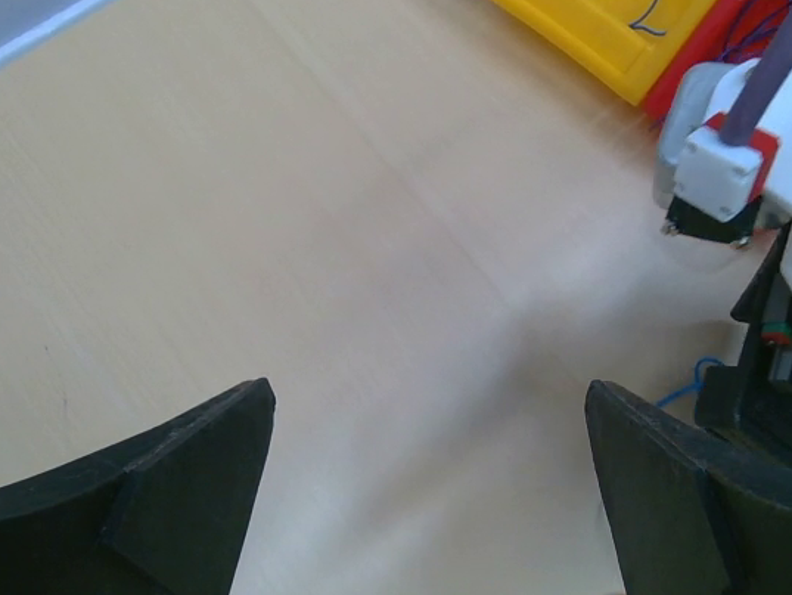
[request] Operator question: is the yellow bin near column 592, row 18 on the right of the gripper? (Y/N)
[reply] Y
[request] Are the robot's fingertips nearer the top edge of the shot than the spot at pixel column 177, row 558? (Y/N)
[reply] Y
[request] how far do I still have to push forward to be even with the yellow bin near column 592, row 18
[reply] Roughly 231 millimeters
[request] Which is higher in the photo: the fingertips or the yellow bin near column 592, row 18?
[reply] The yellow bin near column 592, row 18
